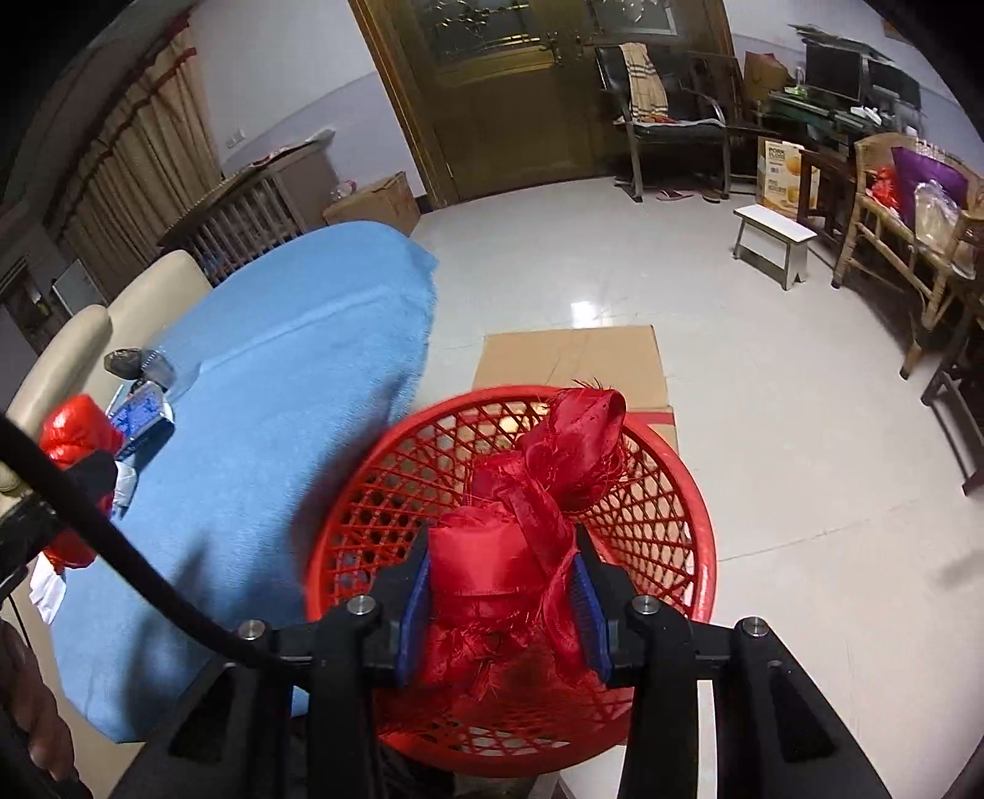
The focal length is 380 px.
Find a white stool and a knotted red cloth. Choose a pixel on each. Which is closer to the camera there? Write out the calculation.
White stool: pixel (787, 231), depth ≈ 89.9 cm
Knotted red cloth: pixel (503, 553), depth ≈ 9.8 cm
Depths: 9.8 < 89.9
Answer: knotted red cloth
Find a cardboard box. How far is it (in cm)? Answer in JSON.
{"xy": [387, 201], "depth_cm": 180.8}
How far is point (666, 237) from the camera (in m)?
1.379
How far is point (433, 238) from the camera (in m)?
1.942
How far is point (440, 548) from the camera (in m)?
0.100
